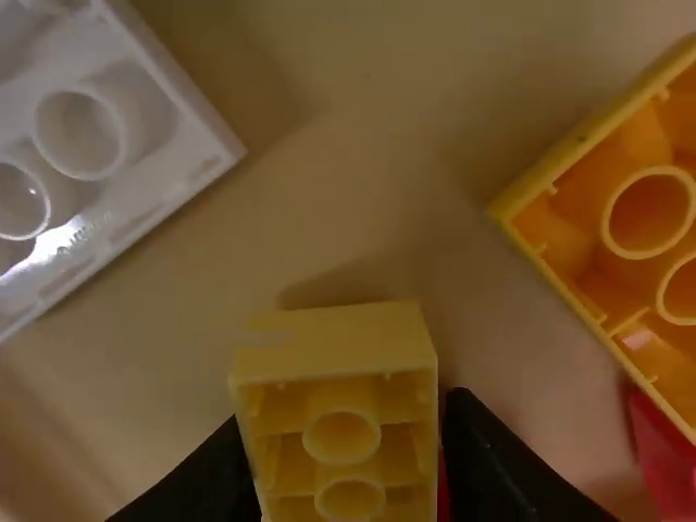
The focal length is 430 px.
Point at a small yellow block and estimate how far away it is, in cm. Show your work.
Pixel: (340, 348)
Edge pixels: (236, 417), (437, 410)
Size in pixels = √((437 − 236)² + (417 − 410)²) = 201 px
True size ≈ 3.3 cm
Distance from the camera = focal length × true size / size in pixels = 430 × 3.3 / 201 = 7.1 cm
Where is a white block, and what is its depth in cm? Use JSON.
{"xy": [82, 141], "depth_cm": 6.5}
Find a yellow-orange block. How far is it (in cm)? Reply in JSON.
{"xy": [643, 228], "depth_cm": 6.6}
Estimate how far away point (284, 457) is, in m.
0.08
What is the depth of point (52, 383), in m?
0.09
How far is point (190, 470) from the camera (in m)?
0.06
